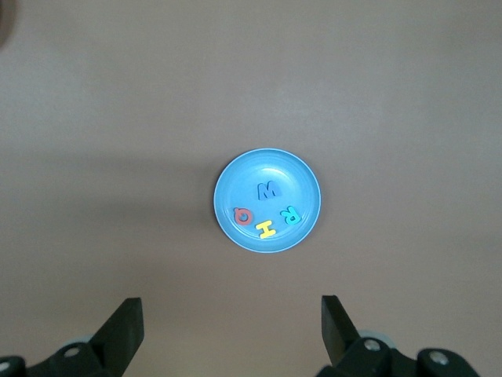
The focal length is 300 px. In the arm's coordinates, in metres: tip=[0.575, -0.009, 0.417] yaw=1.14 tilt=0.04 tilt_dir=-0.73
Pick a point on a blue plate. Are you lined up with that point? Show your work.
Blue plate: pixel (236, 184)
Spot straight below the gripper: (247, 187)
Error right in the picture ≈ -0.020 m
Error up in the picture ≈ 0.004 m
Picture right, in the arm's axes = (cos(yaw), sin(yaw)) = (cos(1.14), sin(1.14)) = (0.418, 0.909)
Picture up, in the arm's axes = (-sin(yaw), cos(yaw)) = (-0.909, 0.418)
Move = error right * picture right + error up * picture up = -0.020 * (0.418, 0.909) + 0.004 * (-0.909, 0.418) = (-0.012, -0.017) m
Target = tip + move = (0.575, -0.009) + (-0.012, -0.017) = (0.563, -0.026) m
Distance to move = sqrt((-0.012)^2 + (-0.017)^2) = 0.021 m
Lined up (within 0.02 m)? 0.021 >= 0.02, so no
